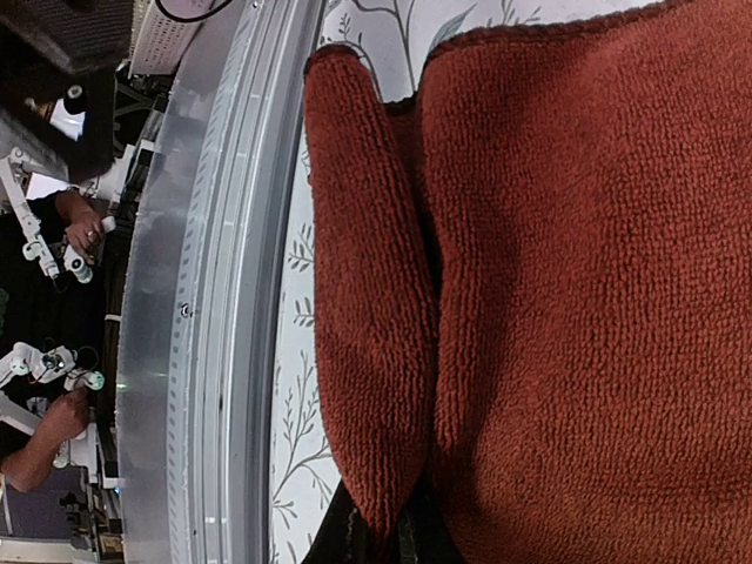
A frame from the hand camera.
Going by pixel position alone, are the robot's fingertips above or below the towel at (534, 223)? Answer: below
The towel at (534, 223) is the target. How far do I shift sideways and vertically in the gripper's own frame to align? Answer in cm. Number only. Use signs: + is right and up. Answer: (3.2, 6.4)
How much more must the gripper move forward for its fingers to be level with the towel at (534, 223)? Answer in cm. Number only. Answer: 1.5
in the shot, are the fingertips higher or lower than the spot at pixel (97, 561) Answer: higher
